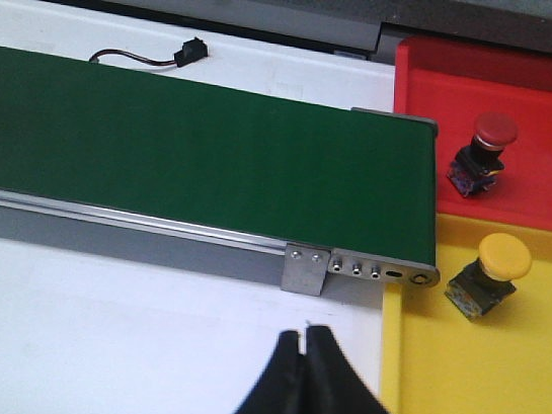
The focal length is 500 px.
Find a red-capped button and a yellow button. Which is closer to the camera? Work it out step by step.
Red-capped button: pixel (496, 129), depth ~ 43.4 cm
Yellow button: pixel (504, 257), depth ~ 36.0 cm
Comparison: 36.0 < 43.4
Closer: yellow button
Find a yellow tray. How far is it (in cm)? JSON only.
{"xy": [514, 394], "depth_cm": 38.0}
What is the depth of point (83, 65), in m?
0.442
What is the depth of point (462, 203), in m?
0.480
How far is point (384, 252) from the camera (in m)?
0.362
